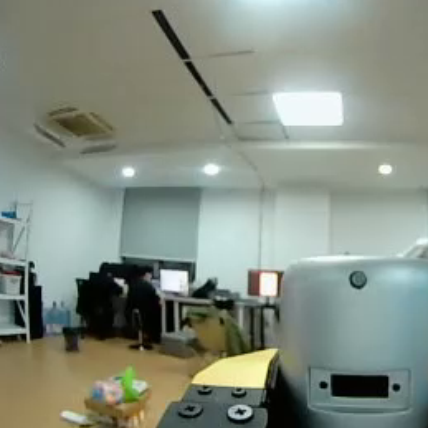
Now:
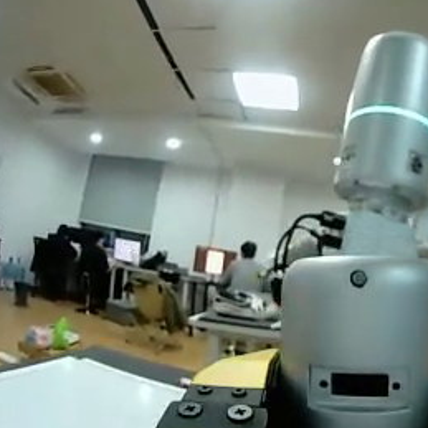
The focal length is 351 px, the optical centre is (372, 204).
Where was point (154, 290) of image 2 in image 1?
[215, 323]
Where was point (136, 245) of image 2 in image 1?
[183, 274]
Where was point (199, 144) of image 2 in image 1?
[238, 168]
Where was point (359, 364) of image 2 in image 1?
moved
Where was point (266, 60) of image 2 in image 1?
[309, 78]
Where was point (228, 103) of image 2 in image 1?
[269, 124]
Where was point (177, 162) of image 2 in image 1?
[216, 187]
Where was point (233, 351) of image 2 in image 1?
hidden
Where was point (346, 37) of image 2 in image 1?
[393, 48]
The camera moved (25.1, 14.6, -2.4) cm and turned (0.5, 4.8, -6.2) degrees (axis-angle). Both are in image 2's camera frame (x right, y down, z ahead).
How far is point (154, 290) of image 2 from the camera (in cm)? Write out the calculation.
Match in image 1: (215, 323)
Lens distortion: too large to triangulate
Estimated depth ≈ 283.6 cm
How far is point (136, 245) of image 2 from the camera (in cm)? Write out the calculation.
Match in image 1: (183, 274)
Lens distortion: too large to triangulate
Estimated depth ≈ 426.0 cm
